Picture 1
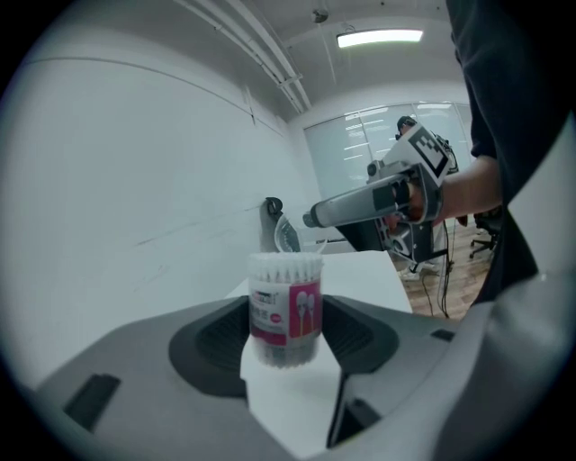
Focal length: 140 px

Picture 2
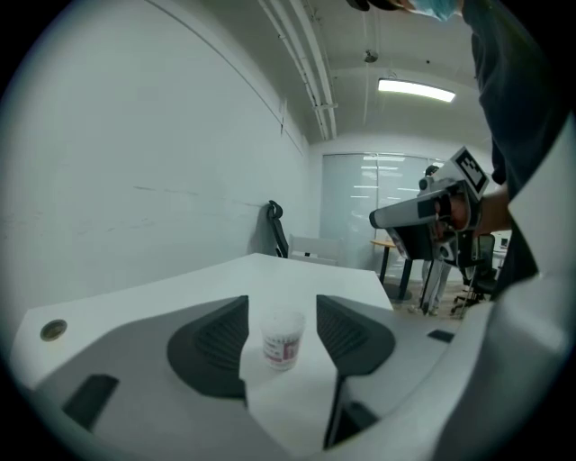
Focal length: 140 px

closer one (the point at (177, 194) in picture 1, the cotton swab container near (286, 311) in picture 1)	The cotton swab container near (286, 311) in picture 1
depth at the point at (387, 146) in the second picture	213.3 cm
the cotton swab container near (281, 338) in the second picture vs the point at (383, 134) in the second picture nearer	The cotton swab container near (281, 338) in the second picture
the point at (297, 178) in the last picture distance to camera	207.9 cm
